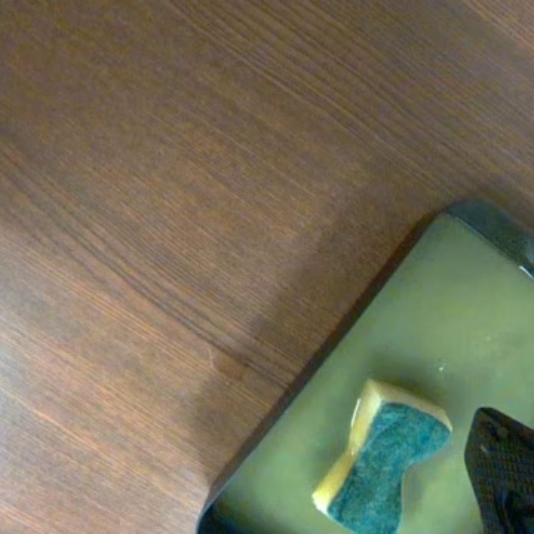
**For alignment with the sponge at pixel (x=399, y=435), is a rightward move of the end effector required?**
Yes.

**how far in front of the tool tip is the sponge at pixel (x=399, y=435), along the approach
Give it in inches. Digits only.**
5.9

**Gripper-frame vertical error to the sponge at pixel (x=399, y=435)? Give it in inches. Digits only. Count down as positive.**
5.9

